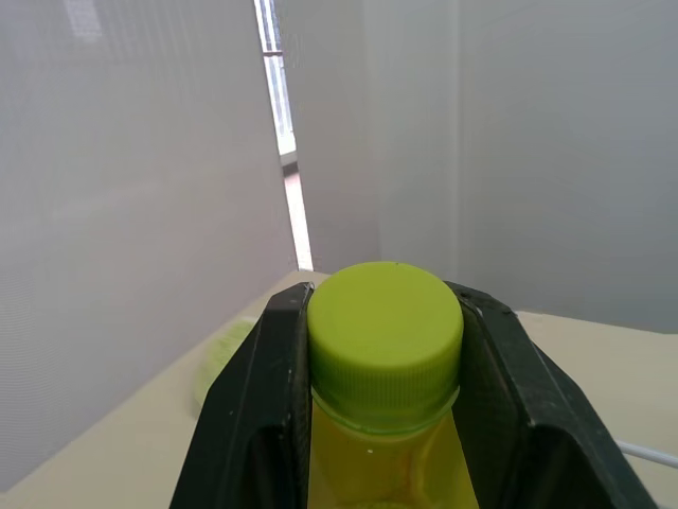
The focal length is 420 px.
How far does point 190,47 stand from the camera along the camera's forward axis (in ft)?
1.96

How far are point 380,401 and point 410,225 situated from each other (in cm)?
75.8

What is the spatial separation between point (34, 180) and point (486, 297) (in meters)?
0.55

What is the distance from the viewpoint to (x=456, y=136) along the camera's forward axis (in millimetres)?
744

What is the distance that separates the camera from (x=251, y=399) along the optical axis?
60 millimetres

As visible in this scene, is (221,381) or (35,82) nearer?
(221,381)

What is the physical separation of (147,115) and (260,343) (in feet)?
1.93

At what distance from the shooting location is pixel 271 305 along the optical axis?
0.08 m

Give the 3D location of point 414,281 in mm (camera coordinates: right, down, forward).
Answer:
(15, 6, 86)

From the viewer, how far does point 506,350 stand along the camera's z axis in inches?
2.63

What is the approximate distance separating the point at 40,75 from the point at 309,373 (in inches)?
21.36

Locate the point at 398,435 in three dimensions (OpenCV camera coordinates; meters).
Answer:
(0.011, 0.033, 0.076)

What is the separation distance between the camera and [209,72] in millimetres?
630

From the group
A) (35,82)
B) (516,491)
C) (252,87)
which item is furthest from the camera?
(252,87)

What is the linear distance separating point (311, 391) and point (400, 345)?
2.1 centimetres

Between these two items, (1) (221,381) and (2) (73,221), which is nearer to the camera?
(1) (221,381)

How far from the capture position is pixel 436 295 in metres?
0.08

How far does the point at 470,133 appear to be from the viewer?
0.75 m

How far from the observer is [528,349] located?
6.8 centimetres

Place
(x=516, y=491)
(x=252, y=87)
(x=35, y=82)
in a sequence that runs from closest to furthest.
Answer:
(x=516, y=491), (x=35, y=82), (x=252, y=87)

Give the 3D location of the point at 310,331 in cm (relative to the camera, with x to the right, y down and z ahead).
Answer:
(-0.6, 1.4, 7.7)

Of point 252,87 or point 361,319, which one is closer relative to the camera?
point 361,319

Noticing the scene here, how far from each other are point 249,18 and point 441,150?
39.1cm
